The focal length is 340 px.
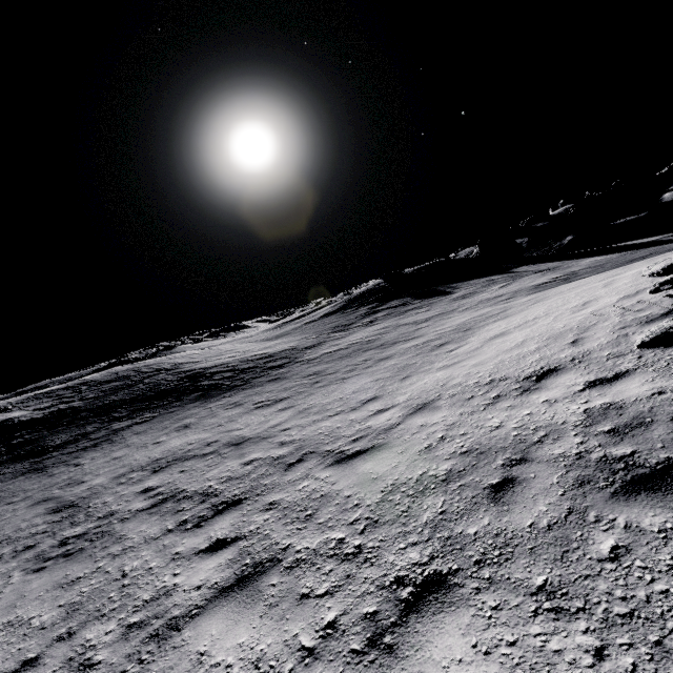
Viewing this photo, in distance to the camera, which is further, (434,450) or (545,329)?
(545,329)

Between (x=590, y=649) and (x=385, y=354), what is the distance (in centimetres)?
1117

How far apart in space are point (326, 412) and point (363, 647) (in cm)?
633

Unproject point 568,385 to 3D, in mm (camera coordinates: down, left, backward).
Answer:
(709, -3362, -4879)

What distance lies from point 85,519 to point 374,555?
287 inches

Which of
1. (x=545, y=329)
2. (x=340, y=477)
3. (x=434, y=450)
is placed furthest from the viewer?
(x=545, y=329)

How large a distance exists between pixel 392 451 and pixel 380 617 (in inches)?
105

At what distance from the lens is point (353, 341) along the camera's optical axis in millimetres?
18203

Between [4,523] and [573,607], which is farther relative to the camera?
[4,523]

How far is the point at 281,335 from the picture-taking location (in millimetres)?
30234

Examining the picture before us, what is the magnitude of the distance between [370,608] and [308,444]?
449 cm

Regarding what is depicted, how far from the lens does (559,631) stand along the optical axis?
221 cm

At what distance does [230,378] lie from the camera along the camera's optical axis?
17.7m

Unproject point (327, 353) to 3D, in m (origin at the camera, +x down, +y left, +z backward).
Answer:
(0.88, 0.45, -17.03)

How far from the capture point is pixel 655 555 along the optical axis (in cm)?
236

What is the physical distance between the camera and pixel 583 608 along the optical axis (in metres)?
2.28

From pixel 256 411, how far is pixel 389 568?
863 cm

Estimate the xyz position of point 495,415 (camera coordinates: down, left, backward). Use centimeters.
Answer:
(117, -235, -497)

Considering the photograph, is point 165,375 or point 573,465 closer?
point 573,465

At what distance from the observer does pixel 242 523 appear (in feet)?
17.3

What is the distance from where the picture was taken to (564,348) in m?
6.24

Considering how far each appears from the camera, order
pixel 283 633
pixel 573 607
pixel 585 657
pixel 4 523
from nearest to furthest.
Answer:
pixel 585 657 → pixel 573 607 → pixel 283 633 → pixel 4 523

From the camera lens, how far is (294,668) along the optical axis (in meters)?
2.66
